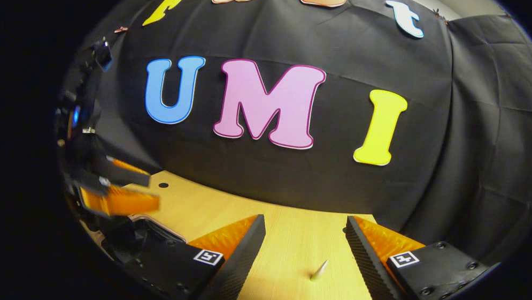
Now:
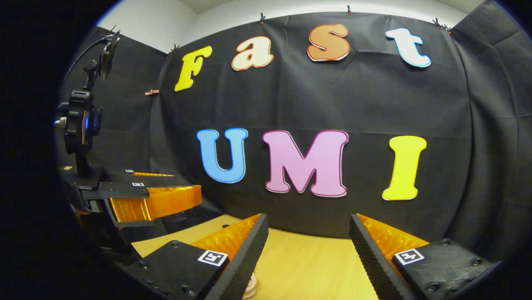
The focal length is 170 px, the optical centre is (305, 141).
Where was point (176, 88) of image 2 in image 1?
[145, 23]
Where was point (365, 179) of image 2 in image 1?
[336, 131]
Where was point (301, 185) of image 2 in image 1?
[258, 129]
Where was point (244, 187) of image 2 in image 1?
[187, 131]
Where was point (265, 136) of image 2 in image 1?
[225, 65]
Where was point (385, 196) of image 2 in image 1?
[356, 157]
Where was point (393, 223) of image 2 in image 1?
[361, 191]
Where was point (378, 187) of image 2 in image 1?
[350, 143]
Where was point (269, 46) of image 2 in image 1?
out of view
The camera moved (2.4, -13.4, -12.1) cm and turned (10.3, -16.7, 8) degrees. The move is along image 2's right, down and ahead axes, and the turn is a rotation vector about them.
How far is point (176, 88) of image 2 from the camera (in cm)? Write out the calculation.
Same point in image 1: (145, 23)
Lens distortion: too large to triangulate
Estimated depth ≈ 77.2 cm
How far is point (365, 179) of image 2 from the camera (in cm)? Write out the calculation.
Same point in image 1: (336, 131)
Lens distortion: too large to triangulate
Estimated depth ≈ 62.2 cm
